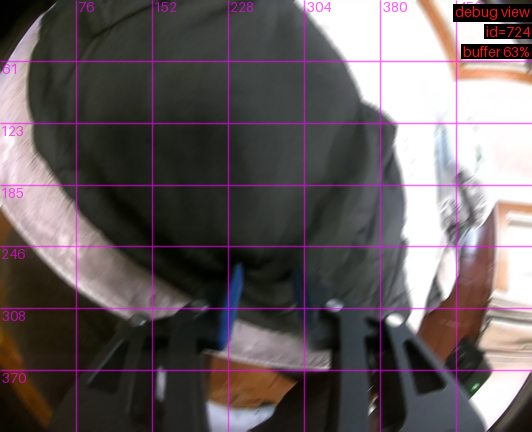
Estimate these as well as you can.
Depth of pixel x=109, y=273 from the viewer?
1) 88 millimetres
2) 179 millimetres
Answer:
1) 88 millimetres
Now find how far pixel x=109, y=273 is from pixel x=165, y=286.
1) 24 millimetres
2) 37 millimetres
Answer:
2) 37 millimetres
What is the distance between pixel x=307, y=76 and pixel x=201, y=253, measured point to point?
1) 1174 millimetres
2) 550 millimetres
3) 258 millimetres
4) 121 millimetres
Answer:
4) 121 millimetres
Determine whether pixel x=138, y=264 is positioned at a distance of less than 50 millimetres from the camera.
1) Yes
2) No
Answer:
2) No
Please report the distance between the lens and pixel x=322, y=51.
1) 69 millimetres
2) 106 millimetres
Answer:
2) 106 millimetres
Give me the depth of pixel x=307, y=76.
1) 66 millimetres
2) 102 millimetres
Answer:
2) 102 millimetres
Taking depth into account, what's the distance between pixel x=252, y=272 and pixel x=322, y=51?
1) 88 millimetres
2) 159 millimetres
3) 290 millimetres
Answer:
2) 159 millimetres
